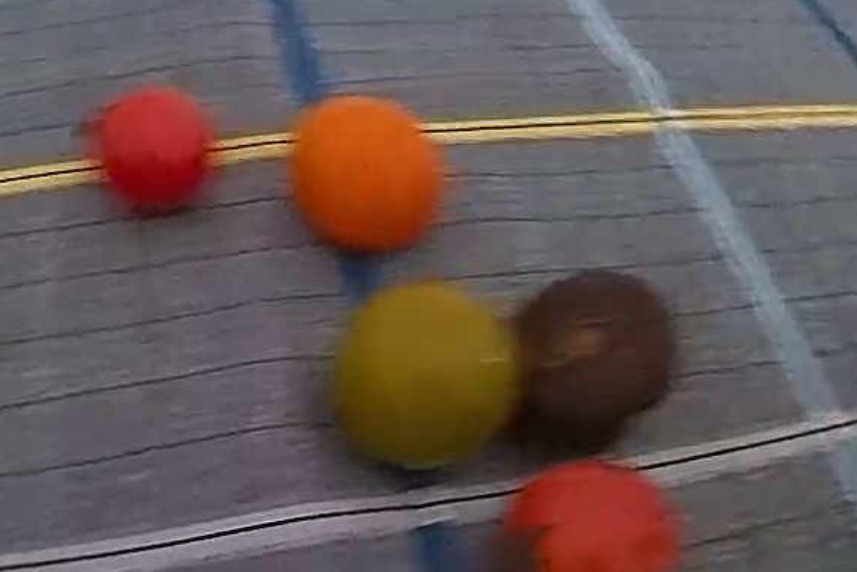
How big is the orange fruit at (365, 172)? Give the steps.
Actual size: about 3.7 cm
Edges: (365, 97), (365, 252)
Apparent size = 252 - 97 = 155 px
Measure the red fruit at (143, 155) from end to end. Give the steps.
Actual size: about 2.9 cm
Edges: (105, 179), (207, 117)
Apparent size = sqrt((207 - 105)^2 + (179 - 117)^2) = 119 px
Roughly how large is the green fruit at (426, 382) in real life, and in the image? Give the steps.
Actual size: about 3.6 cm
Edges: (426, 282), (426, 468)
Apparent size = 468 - 282 = 186 px
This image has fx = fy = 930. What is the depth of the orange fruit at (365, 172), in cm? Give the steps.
Distance from the camera = focal length * actual size / apparent size = 930 * 3.7 / 155 = 22.2 cm
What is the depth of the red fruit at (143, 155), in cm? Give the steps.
Distance from the camera = focal length * actual size / apparent size = 930 * 2.9 / 119 = 22.7 cm
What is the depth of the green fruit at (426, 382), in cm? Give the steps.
Distance from the camera = focal length * actual size / apparent size = 930 * 3.6 / 186 = 18.0 cm
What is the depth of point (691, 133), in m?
0.259
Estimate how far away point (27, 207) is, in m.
0.229
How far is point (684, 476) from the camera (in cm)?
19.3
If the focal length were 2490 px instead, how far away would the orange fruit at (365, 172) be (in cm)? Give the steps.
Distance from the camera = focal length * actual size / apparent size = 2490 * 3.7 / 155 = 59.4 cm
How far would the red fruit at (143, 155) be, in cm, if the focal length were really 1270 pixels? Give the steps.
Distance from the camera = focal length * actual size / apparent size = 1270 * 2.9 / 119 = 30.9 cm
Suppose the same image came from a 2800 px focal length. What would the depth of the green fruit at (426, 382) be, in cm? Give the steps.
Distance from the camera = focal length * actual size / apparent size = 2800 * 3.6 / 186 = 54.2 cm
